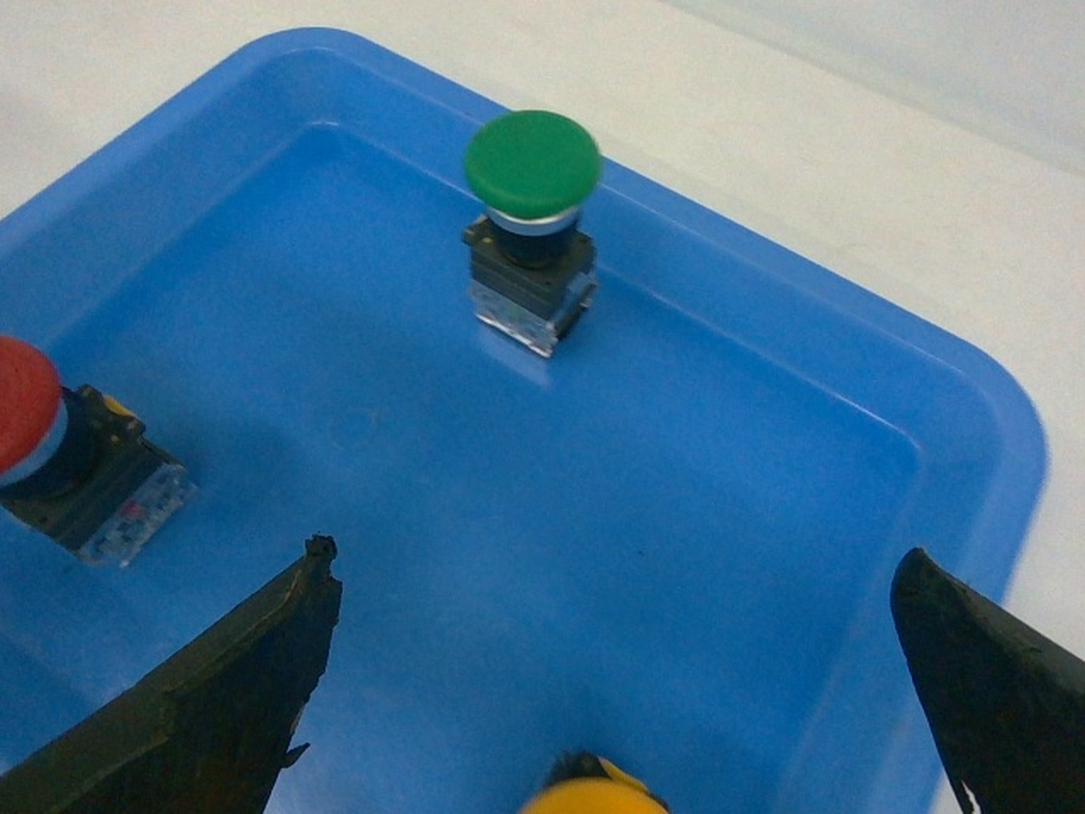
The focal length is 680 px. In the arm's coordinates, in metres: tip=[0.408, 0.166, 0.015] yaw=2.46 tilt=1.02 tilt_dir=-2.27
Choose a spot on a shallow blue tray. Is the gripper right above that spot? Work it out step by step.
Shallow blue tray: at (623, 546)
Spot straight below the gripper: (578, 679)
Offset right in the image: about 0.014 m
Offset up in the image: about 0.040 m
Image right, in the arm's axes = (cos(yaw), sin(yaw)) = (cos(2.46), sin(2.46)) = (-0.777, 0.630)
Image up, in the arm's axes = (-sin(yaw), cos(yaw)) = (-0.630, -0.777)
Move = offset right * image right + offset up * image up = 0.014 * (-0.777, 0.630) + 0.040 * (-0.630, -0.777) = (-0.036, -0.022) m
Goal = tip + move = (0.408, 0.166) + (-0.036, -0.022) = (0.372, 0.144) m
Length of the move = sqrt((-0.036)^2 + (-0.022)^2) = 0.042 m
Lined up (within 0.02 m)? 0.042 >= 0.02, so no
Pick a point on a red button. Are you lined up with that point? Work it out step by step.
Red button: at (27, 373)
Spot straight below the gripper: (578, 679)
Offset right in the image: about -0.130 m
Offset up in the image: about 0.052 m
Image right, in the arm's axes = (cos(yaw), sin(yaw)) = (cos(2.46), sin(2.46)) = (-0.777, 0.630)
Image up, in the arm's axes = (-sin(yaw), cos(yaw)) = (-0.630, -0.777)
Move = offset right * image right + offset up * image up = -0.130 * (-0.777, 0.630) + 0.052 * (-0.630, -0.777) = (0.068, -0.122) m
Goal = tip + move = (0.408, 0.166) + (0.068, -0.122) = (0.476, 0.044) m
Length of the move = sqrt(0.068^2 + (-0.122)^2) = 0.140 m
Lined up (within 0.02 m)? 0.140 >= 0.02, so no
